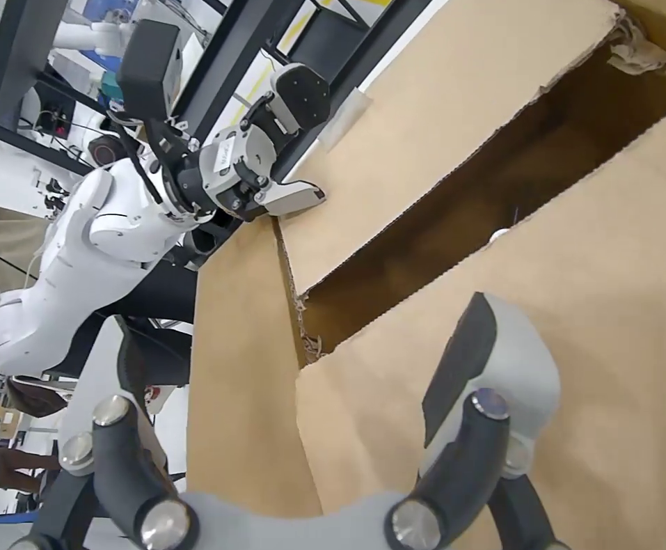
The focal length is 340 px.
Need the closer of the spot at pixel (148,286) and the spot at pixel (362,153) to the camera.
the spot at pixel (362,153)

Need depth of the spot at pixel (513,235) from the camera. Roughly is fine.
approximately 147 millimetres

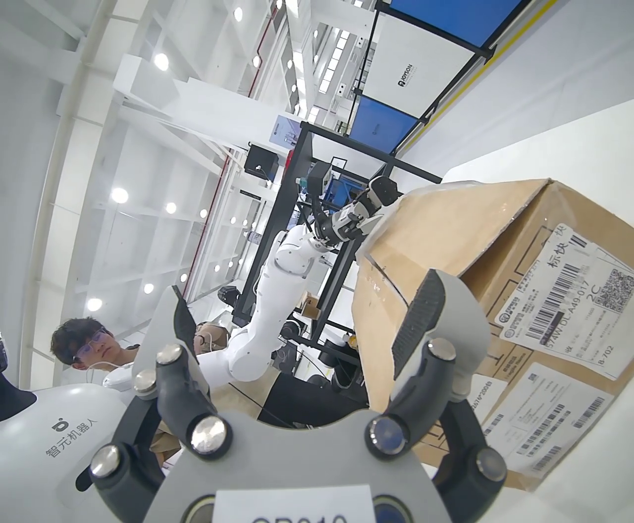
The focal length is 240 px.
Need the closer of the spot at pixel (563,343) and the spot at pixel (152,355) to the camera.
the spot at pixel (152,355)

Need depth of the spot at pixel (202,105) from the camera. Roughly is fine.
approximately 3604 millimetres

